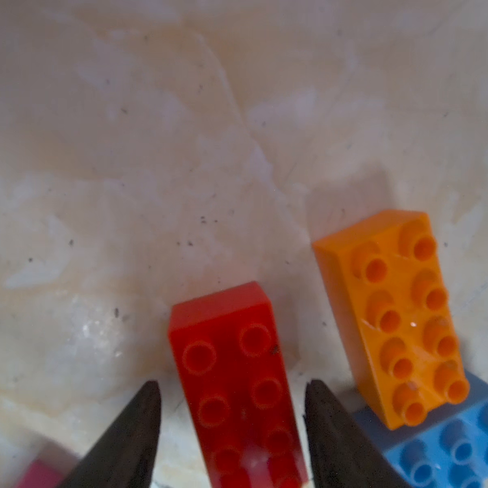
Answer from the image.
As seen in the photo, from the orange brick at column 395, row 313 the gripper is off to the left.
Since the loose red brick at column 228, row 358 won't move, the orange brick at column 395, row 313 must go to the left in the image to meet it.
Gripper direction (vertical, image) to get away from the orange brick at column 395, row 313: down.
